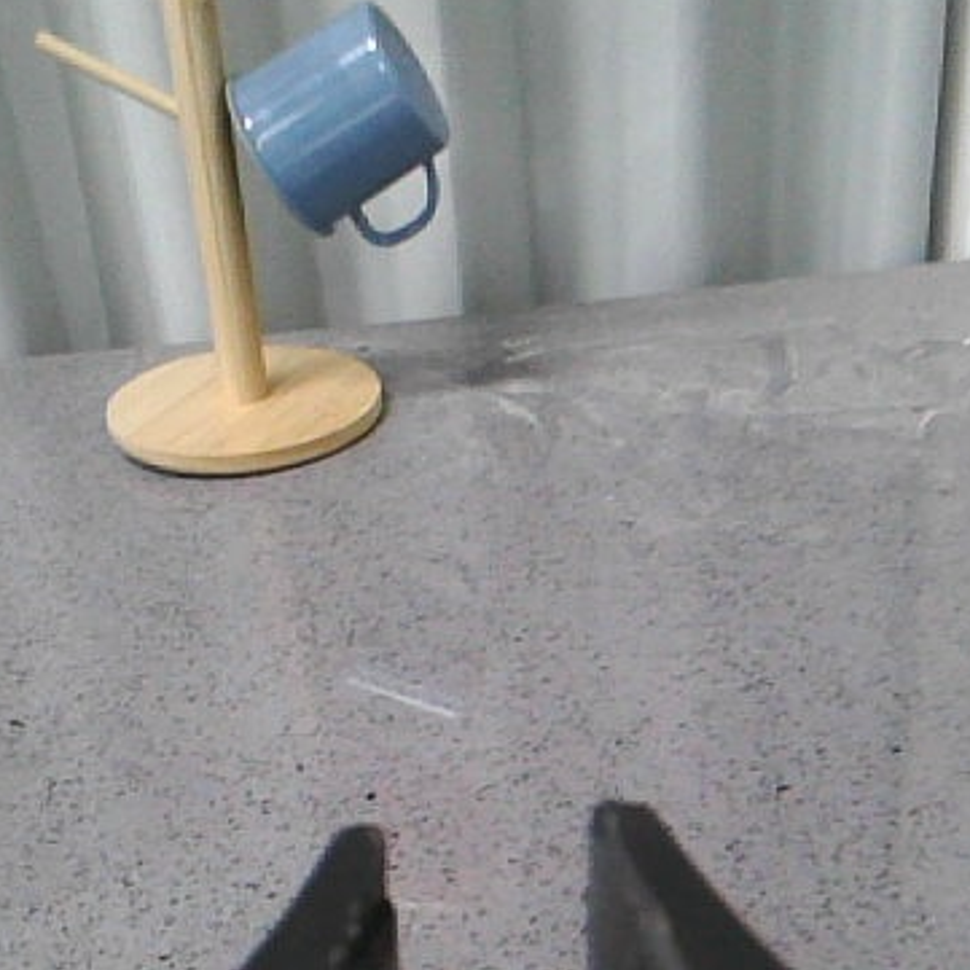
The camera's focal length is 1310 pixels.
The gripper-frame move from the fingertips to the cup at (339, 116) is 5.5 cm to the left, 5.1 cm up and 43.7 cm forward.
